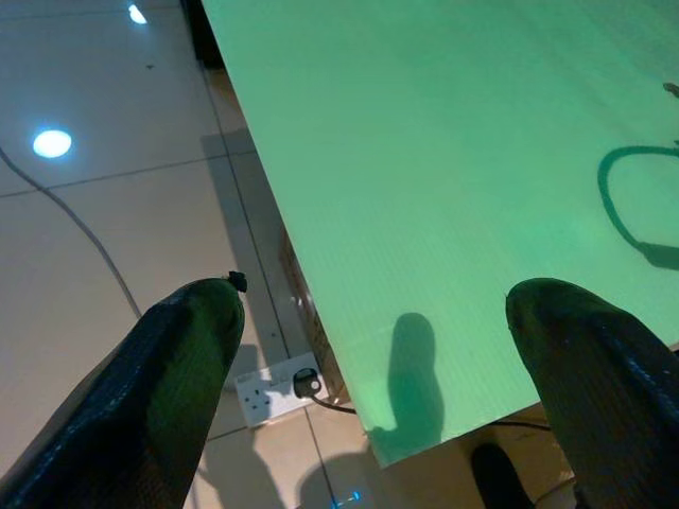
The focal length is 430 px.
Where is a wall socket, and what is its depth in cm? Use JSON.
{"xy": [265, 391], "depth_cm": 70.9}
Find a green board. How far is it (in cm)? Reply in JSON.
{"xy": [435, 137], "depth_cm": 23.8}
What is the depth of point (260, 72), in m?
0.247
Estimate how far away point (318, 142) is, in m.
0.225
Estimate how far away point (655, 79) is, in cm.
30.4
